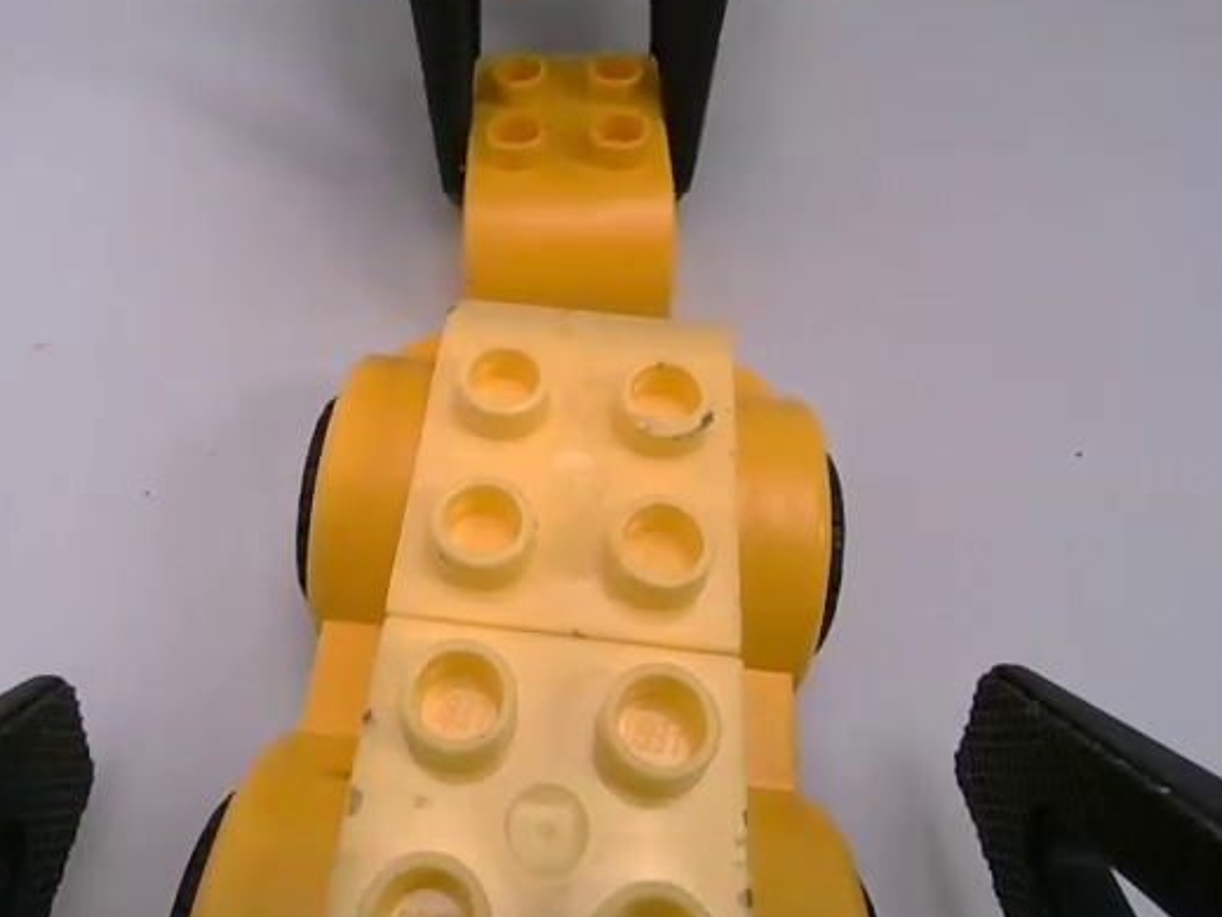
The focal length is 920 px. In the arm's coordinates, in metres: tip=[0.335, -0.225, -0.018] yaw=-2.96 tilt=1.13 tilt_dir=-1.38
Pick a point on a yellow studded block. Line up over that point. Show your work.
Yellow studded block: pixel (574, 497)
Where the gripper would land: (527, 722)
Gap right in the image ≈ 0.005 m
Gap up in the image ≈ 0.014 m
Image right, in the arm's axes = (cos(yaw), sin(yaw)) = (cos(-2.96), sin(-2.96)) = (-0.984, -0.181)
Image up, in the arm's axes = (-sin(yaw), cos(yaw)) = (0.181, -0.984)
Move = gap right × image right + gap up × image up = 0.005 × (-0.984, -0.181) + 0.014 × (0.181, -0.984) = (-0.002, -0.015) m
New position = tip + move = (0.335, -0.225) + (-0.002, -0.015) = (0.333, -0.240) m
Distance to move = √((-0.002)² + (-0.015)²) = 0.015 m
Lined up already (within 0.02 m)? 0.015 < 0.02, so yes
